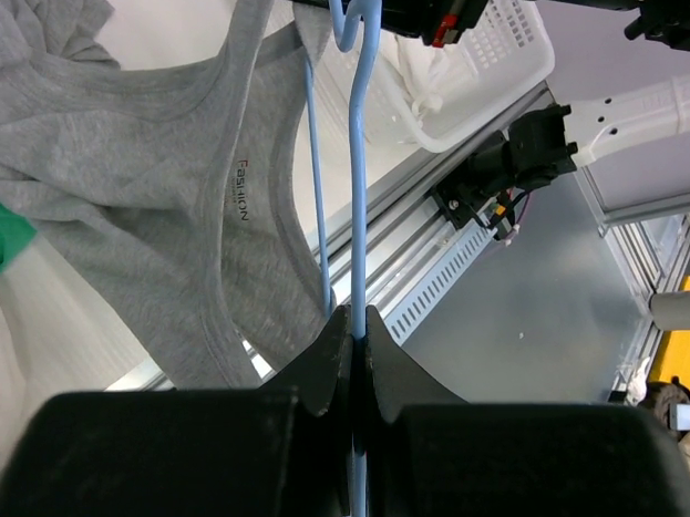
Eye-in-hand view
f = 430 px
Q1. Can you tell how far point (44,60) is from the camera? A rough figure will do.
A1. Estimated at 0.31 m.

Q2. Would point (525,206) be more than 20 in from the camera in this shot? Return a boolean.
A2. true

